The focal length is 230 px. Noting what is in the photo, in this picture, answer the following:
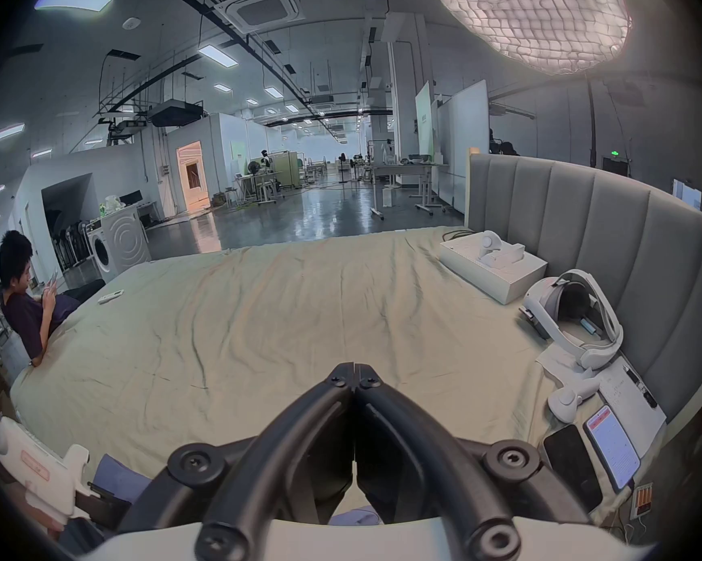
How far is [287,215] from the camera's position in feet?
12.903

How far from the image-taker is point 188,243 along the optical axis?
3.265 m

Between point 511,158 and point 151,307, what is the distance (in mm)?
1331

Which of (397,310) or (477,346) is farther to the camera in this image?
(397,310)

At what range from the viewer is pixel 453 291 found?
0.558 metres

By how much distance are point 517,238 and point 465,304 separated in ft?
1.231

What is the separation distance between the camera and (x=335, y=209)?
3.934m

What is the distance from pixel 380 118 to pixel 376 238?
6820mm

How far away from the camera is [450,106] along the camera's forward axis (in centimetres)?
262.8

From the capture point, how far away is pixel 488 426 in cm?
25.2

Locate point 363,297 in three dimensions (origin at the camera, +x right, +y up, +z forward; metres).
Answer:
(0.033, -0.042, 0.578)

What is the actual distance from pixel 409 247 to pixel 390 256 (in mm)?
112

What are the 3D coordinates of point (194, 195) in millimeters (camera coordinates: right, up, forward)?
(-5068, 2686, 5967)

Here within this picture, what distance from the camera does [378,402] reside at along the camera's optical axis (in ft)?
0.246

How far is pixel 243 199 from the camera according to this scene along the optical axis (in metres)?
5.751

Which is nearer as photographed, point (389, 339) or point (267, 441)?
point (267, 441)

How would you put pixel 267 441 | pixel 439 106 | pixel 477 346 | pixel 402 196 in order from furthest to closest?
pixel 402 196, pixel 439 106, pixel 477 346, pixel 267 441
